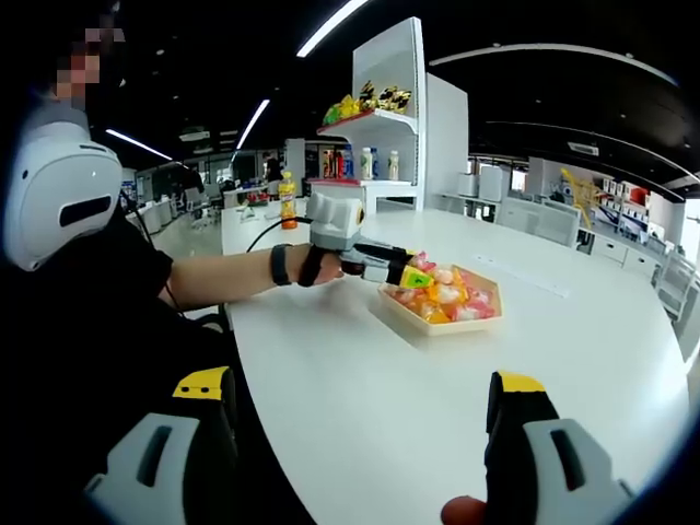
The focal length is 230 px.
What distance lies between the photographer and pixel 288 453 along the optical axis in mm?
141

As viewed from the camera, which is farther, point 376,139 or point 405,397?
point 376,139

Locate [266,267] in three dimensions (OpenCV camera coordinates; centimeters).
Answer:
(-15.0, 0.6, 35.0)

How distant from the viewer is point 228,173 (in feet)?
18.103

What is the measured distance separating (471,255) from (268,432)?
2.020 feet

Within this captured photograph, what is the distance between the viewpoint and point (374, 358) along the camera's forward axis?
262mm

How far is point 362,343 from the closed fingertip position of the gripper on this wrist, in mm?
166

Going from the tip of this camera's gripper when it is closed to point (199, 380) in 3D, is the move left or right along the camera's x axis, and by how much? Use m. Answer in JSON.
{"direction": "left", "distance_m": 0.084}

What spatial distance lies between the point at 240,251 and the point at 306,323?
16.94 inches

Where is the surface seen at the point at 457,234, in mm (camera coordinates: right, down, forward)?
(365, -108, 802)

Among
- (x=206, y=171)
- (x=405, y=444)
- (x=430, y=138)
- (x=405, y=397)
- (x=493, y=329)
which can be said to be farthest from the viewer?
(x=206, y=171)

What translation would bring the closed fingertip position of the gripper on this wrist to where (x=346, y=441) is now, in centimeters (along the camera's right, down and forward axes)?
(-2.3, 10.1, 3.1)

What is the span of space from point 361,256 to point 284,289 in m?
0.183

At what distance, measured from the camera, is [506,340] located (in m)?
0.271

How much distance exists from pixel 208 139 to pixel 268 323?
7147mm

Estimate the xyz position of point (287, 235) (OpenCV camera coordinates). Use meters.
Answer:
(-0.250, -0.096, 0.764)

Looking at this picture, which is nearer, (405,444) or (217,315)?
(405,444)

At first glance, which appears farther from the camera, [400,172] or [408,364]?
[400,172]

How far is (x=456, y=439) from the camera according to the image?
15.1cm

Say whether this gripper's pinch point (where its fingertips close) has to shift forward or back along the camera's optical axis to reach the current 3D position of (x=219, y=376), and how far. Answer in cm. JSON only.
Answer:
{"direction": "back", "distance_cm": 4.6}

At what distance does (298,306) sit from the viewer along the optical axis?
14.36 inches

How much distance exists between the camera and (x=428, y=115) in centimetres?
242.8

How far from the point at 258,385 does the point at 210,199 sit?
21.007 feet

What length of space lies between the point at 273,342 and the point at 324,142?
706.3cm

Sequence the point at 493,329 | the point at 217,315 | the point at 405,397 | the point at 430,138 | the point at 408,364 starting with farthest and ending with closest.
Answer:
the point at 430,138 > the point at 217,315 > the point at 493,329 > the point at 408,364 > the point at 405,397

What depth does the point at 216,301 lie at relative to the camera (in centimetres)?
34.3

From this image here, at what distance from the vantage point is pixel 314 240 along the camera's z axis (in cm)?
31.7
